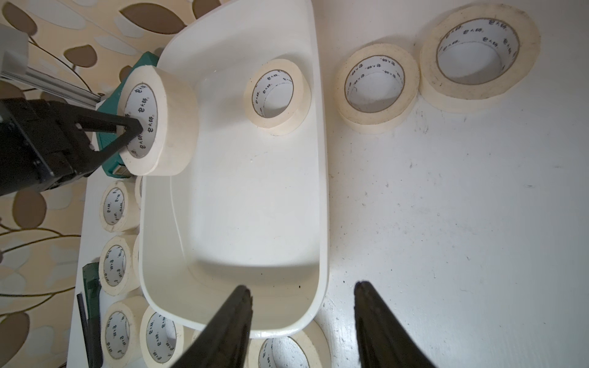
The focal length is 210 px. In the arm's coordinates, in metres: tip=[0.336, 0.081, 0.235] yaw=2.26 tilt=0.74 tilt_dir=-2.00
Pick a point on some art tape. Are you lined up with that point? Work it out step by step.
Art tape: at (277, 95)
Going straight down, the gripper lands at: (355, 247)
Offset right in the picture ≈ -0.129 m
Offset up in the picture ≈ 0.252 m
Picture right, in the arm's axes = (cos(yaw), sin(yaw)) = (cos(2.26), sin(2.26)) = (-0.636, 0.772)
Picture up, in the arm's axes = (-sin(yaw), cos(yaw)) = (-0.772, -0.636)
Move = offset right × picture right + offset up × picture up = -0.129 × (-0.636, 0.772) + 0.252 × (-0.772, -0.636) = (-0.112, -0.260) m
Target = tip + move = (0.336, 0.081) + (-0.112, -0.260) = (0.224, -0.179) m
Distance to move = √((-0.112)² + (-0.260)²) = 0.283 m
Lined up (within 0.02 m)? 0.283 ≥ 0.02, so no
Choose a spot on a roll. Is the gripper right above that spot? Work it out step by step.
Roll: at (495, 26)
Going straight down, the gripper lands at: (355, 247)
Offset right in the picture ≈ 0.181 m
Offset up in the picture ≈ 0.251 m
Picture right, in the arm's axes = (cos(yaw), sin(yaw)) = (cos(2.26), sin(2.26)) = (-0.636, 0.772)
Picture up, in the arm's axes = (-sin(yaw), cos(yaw)) = (-0.772, -0.636)
Move = offset right × picture right + offset up × picture up = 0.181 × (-0.636, 0.772) + 0.251 × (-0.772, -0.636) = (-0.309, -0.020) m
Target = tip + move = (0.336, 0.081) + (-0.309, -0.020) = (0.027, 0.061) m
Distance to move = √((-0.309)² + (-0.020)²) = 0.310 m
Lined up (within 0.02 m)? 0.310 ≥ 0.02, so no
